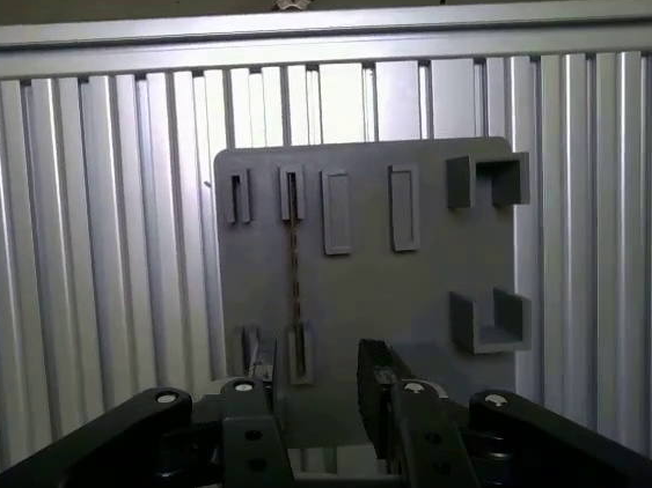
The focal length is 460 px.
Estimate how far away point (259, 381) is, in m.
0.117
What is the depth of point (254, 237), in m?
0.316
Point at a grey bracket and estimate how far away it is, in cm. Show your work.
Pixel: (498, 327)
Edge pixels: (449, 321), (529, 321)
Span in the image = 529 - 449 = 80 px
Real span ≈ 5.0 cm
Depth = focal length · real span / span in the image = 460 · 5.0 / 80 = 28.8 cm
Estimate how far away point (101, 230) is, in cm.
32.2
